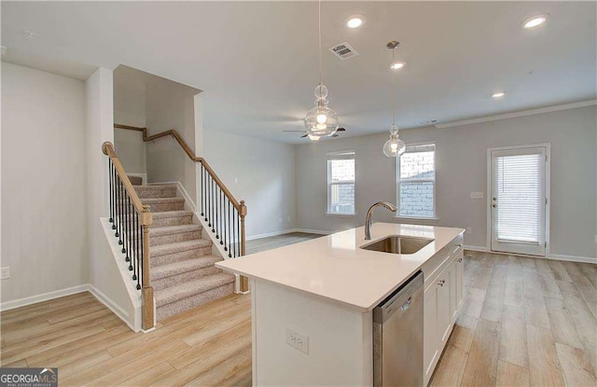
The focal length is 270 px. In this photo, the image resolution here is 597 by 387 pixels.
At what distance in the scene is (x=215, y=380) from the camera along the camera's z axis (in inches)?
73.5

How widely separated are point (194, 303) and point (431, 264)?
95.9 inches

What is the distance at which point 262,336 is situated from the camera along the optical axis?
1.50 meters

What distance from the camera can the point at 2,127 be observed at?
291cm

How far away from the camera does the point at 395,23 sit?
222 centimetres

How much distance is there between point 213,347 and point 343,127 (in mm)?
4888

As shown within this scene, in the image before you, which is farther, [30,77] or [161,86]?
[161,86]

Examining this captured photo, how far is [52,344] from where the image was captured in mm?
2266

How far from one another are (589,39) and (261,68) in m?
3.11

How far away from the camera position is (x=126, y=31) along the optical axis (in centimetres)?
233

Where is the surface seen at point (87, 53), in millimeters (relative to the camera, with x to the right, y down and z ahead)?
(-2099, -1390, 2721)

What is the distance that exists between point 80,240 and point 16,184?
2.88 feet

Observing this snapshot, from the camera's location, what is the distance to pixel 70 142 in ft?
11.0

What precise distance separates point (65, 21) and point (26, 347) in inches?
104

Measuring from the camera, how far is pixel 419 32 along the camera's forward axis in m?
2.35

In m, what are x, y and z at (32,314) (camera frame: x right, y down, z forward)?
(-2.72, 1.24, 2.79)

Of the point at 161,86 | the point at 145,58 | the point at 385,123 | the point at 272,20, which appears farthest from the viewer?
the point at 385,123

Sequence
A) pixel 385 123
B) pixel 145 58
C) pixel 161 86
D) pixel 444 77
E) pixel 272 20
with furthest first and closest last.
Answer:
pixel 385 123, pixel 161 86, pixel 444 77, pixel 145 58, pixel 272 20

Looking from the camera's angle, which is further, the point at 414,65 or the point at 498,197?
the point at 498,197

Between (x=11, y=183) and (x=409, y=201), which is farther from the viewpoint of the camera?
(x=409, y=201)

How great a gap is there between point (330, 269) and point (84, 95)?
384cm

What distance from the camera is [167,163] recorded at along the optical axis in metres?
4.59

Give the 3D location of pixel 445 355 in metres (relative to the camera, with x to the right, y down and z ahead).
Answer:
(1.15, 1.27, 2.14)
